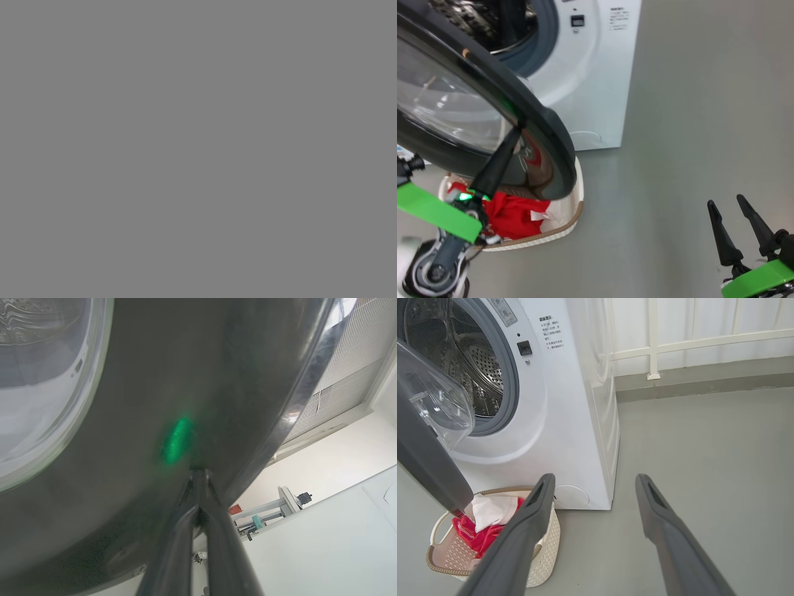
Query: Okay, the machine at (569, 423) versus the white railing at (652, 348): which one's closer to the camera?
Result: The machine is in front.
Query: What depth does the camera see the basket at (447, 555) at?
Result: It's about 48.2 cm away.
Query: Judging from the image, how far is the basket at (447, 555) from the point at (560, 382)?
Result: Roughly 51.9 cm in a straight line.
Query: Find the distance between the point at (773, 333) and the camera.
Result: 109.5 cm or so.
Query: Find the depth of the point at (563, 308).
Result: 32.2 cm.
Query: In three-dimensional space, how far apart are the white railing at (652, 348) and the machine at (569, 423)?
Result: About 100.7 cm, straight-line.
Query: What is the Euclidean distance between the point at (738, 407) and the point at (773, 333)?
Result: Around 49.5 cm.
